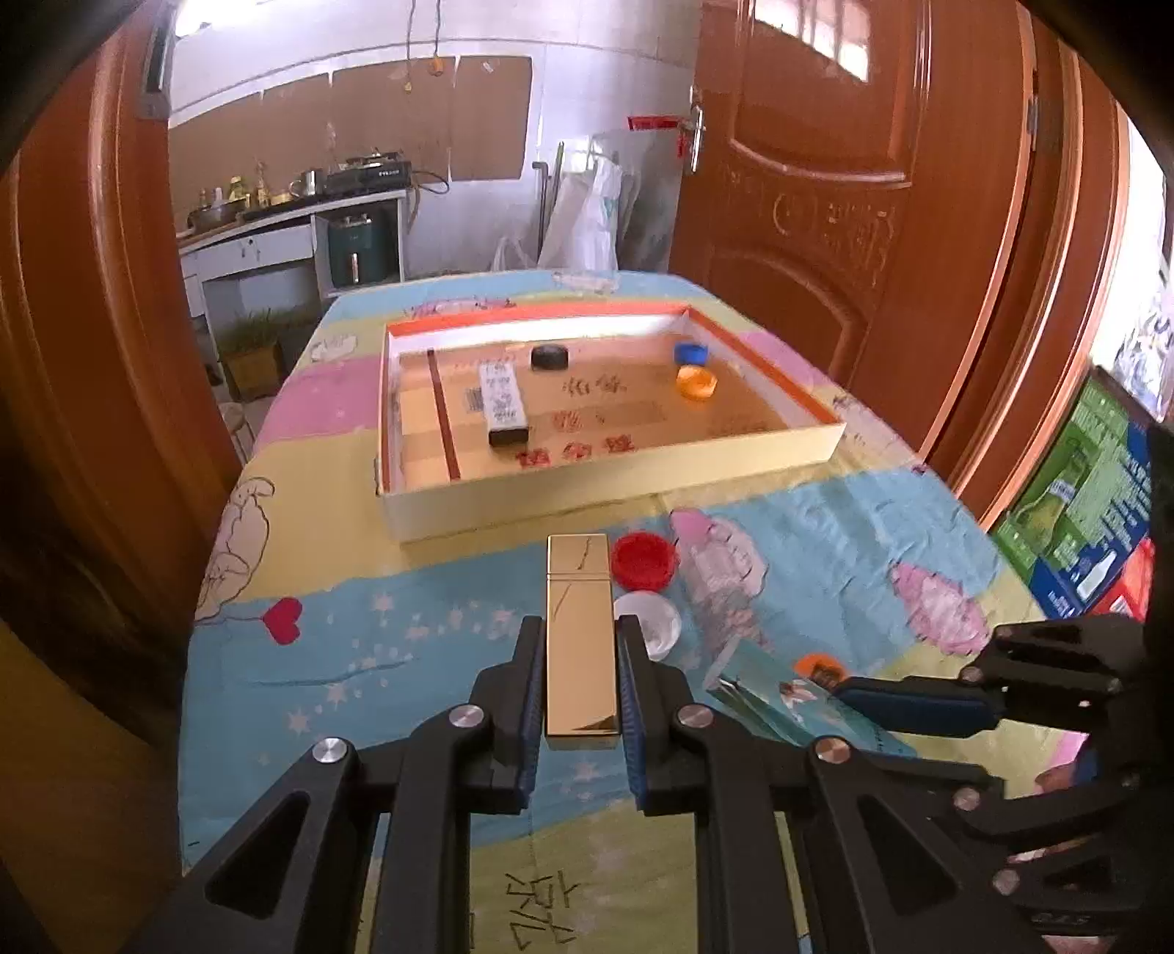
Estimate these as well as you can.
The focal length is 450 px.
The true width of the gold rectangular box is 17 mm.
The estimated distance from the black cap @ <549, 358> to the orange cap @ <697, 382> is 114 mm.
